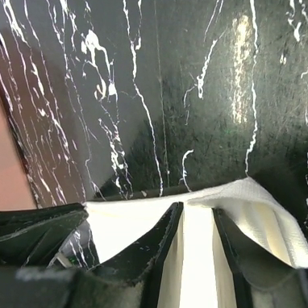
What is the depth value of the napkin at x=197, y=296? (in centimetres) A rough figure will do.
roughly 20 cm
Estimate depth: point x=194, y=42. (in centimetres) A rough figure will do.
roughly 13 cm
Please report the distance between the lens and point x=177, y=111. (in centimetres) A rough figure will do.
roughly 16 cm
i need the depth for point x=214, y=102
(in centimetres) A rough figure will do.
roughly 14 cm
what depth is point x=236, y=81 at
(in centimetres) A rough figure will do.
roughly 12 cm
